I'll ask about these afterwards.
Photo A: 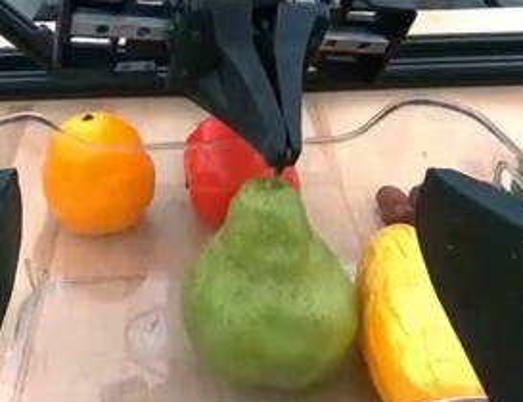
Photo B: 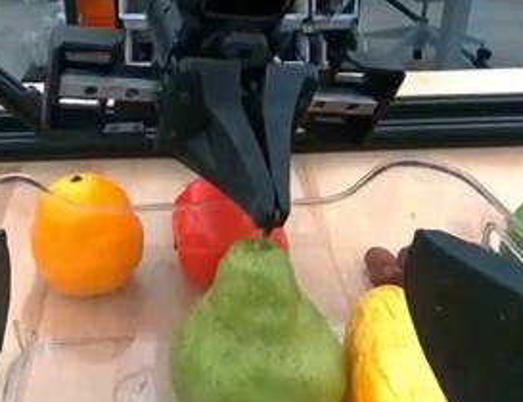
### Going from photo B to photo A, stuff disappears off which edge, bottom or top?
top

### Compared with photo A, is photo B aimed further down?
no

